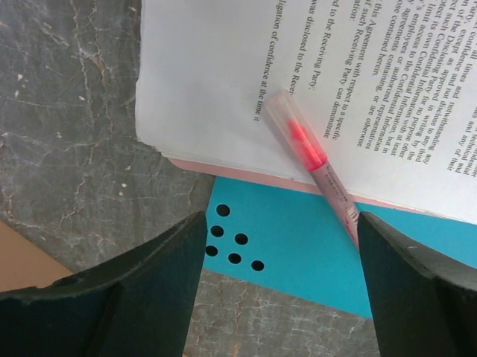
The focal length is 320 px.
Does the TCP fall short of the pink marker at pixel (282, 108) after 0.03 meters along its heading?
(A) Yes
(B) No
(A) Yes
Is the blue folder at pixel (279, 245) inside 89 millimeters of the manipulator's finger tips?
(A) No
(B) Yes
(B) Yes
